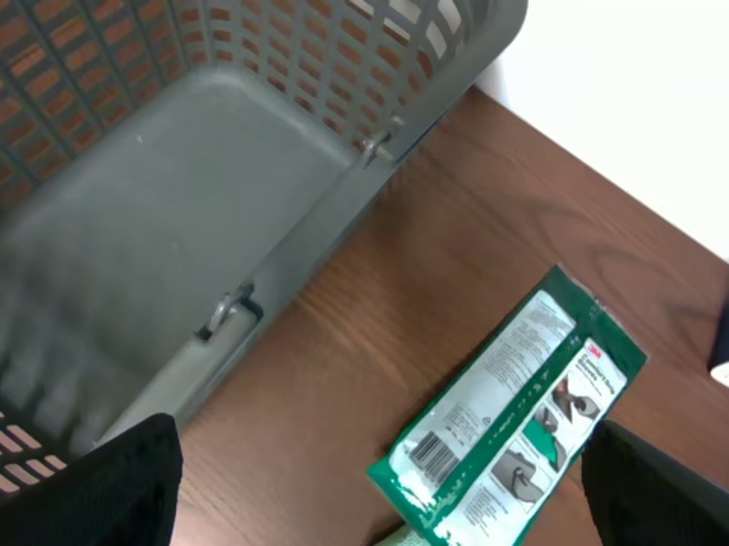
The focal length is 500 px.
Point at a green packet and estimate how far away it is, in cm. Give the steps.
Position in the image: (473, 467)
Endpoints: (460, 374), (567, 469)
Size in the image = √((567 − 460)² + (469 − 374)²) = 143 px
Real size ≈ 13.2 cm
Distance from the camera = focal length × real size / size in the image = 500 × 13.2 / 143 = 46.2 cm
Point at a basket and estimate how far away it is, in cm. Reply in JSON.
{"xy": [217, 120], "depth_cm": 50.9}
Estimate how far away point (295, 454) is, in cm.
43.2
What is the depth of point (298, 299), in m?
0.477
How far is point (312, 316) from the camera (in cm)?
47.4
